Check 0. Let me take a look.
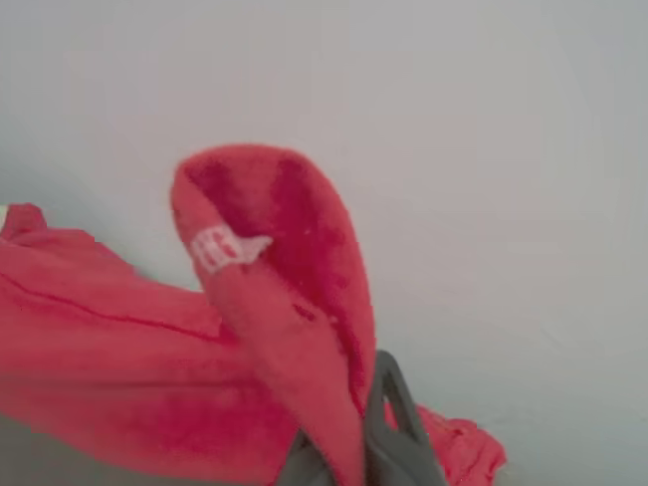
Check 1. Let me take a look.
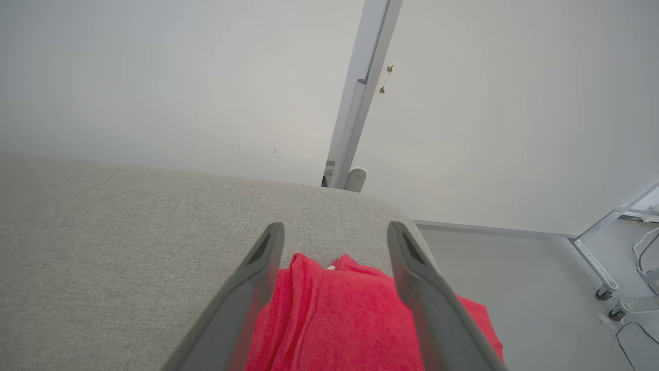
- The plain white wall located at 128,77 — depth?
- 0.373 meters.
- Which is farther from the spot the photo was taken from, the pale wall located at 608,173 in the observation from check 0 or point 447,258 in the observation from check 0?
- Point 447,258 in the observation from check 0.
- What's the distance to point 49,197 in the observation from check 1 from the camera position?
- 0.254 meters.
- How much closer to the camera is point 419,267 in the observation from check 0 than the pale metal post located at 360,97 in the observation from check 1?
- 0.097 meters.
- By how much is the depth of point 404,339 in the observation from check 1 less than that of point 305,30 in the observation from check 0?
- 0.099 meters.
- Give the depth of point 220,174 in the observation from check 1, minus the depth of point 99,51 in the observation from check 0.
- 0.151 meters.
